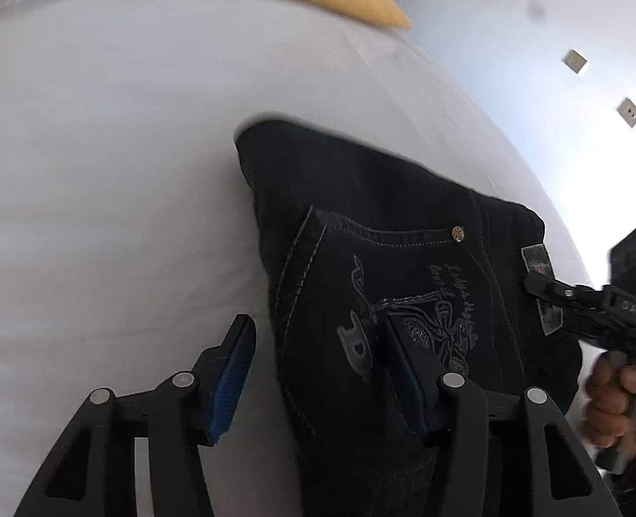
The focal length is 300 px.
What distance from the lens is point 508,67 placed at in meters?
1.044

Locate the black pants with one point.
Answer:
(403, 272)

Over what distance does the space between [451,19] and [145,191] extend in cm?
198.4

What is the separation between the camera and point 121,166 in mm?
210

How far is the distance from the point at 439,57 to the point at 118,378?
2009 mm

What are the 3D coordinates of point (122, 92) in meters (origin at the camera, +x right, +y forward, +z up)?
(-0.225, 0.252, 0.186)

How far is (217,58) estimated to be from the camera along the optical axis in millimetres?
342

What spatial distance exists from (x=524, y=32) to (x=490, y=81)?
355 millimetres

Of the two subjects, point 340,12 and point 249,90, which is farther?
point 340,12

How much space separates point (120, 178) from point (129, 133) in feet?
0.195

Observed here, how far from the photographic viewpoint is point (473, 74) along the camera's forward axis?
124.5 cm

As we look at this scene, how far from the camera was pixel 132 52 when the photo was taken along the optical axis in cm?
29.6

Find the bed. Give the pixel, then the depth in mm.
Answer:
(85,176), 192 mm

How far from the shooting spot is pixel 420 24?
1.489 metres

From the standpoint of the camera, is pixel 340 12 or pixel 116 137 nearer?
pixel 116 137

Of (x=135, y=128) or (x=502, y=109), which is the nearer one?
(x=135, y=128)

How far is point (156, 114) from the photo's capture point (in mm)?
252

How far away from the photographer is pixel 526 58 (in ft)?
3.068

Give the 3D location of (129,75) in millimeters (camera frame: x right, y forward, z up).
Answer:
(-237, 270, 224)
